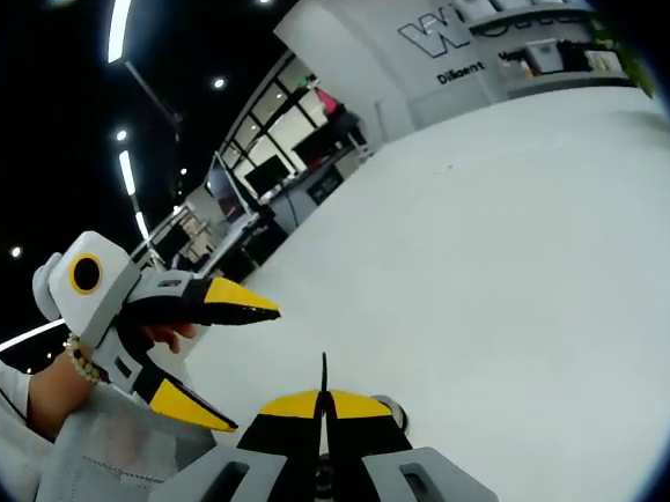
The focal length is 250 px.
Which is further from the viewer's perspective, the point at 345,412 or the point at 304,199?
the point at 304,199

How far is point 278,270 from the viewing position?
55.4 cm

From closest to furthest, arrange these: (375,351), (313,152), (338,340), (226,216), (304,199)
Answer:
(375,351) → (338,340) → (226,216) → (304,199) → (313,152)

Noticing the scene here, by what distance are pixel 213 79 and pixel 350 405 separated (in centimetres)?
363.9

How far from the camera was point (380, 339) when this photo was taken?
0.712ft

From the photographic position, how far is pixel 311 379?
0.221 m

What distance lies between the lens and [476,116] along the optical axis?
675 mm

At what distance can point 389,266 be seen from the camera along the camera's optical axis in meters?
0.304

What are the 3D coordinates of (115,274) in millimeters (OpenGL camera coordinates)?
(-161, -14, -125)

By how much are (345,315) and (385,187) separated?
377 mm

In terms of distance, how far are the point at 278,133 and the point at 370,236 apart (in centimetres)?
374.3

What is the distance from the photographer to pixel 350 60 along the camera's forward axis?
1.795m

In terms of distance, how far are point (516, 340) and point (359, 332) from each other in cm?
15.4

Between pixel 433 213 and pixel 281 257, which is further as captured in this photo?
pixel 281 257

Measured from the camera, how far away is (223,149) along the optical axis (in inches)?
157.72

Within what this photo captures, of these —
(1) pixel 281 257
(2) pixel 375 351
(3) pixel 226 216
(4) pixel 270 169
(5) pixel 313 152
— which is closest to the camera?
(2) pixel 375 351

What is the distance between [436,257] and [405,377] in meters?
0.145

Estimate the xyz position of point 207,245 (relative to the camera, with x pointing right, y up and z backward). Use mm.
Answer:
(-2321, 126, -4060)

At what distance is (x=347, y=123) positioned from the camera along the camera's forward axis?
2206 mm

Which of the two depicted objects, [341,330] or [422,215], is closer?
[341,330]

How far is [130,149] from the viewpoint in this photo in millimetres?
2073

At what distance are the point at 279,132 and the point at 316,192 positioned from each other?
204.8 centimetres

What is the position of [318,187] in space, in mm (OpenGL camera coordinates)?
(-143, 571, -2162)
